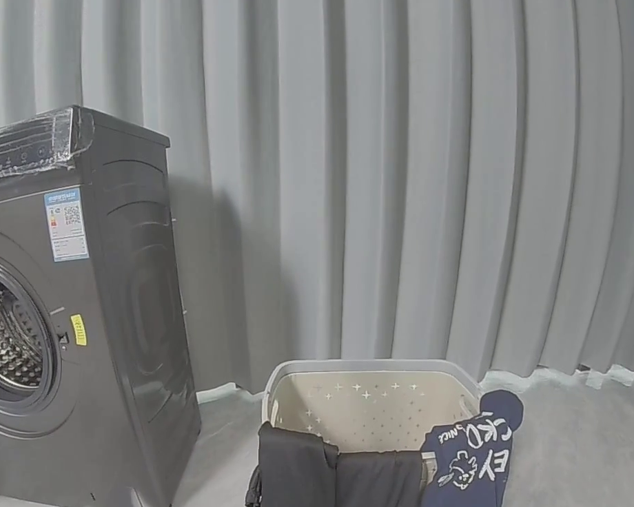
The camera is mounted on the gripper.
Q: The spot at pixel column 434, row 468 is how far from the camera?
A: About 44cm
Q: How far does the camera sit from the spot at pixel column 32, row 378?
A: About 66cm
Q: Let me know the depth of the spot at pixel column 399, row 247.
A: About 116cm
Q: Find the depth of the spot at pixel column 445, row 29.
A: About 102cm
Q: Distance between the spot at pixel column 32, row 378 and the spot at pixel column 399, row 247 please
A: About 109cm
Q: Along the optical axis, what's the offset from the spot at pixel column 477, row 419 to the spot at pixel column 260, row 396?
A: About 72cm
